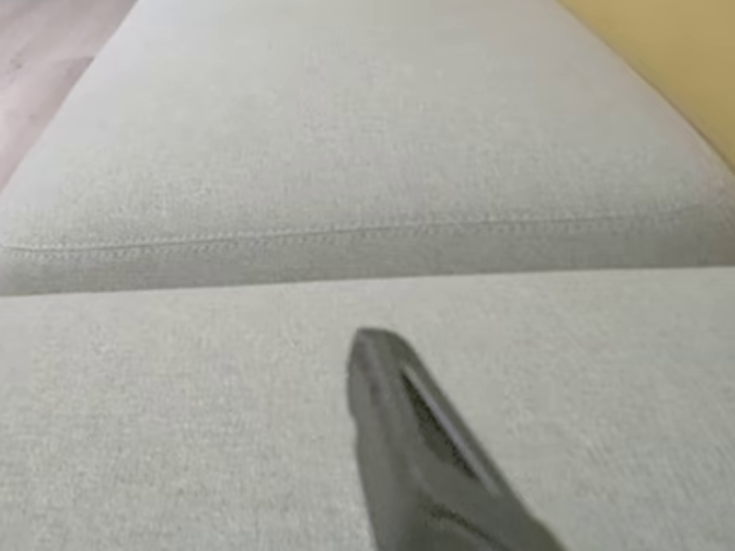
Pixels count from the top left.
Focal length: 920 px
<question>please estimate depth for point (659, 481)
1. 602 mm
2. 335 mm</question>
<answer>2</answer>
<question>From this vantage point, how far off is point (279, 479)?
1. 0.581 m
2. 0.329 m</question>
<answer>2</answer>
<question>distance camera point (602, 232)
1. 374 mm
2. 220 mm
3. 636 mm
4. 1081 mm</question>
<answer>3</answer>
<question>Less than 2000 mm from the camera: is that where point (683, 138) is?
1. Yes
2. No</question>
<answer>1</answer>
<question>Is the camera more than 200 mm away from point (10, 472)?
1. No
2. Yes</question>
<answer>2</answer>
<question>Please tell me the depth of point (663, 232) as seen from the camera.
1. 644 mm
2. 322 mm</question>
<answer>1</answer>
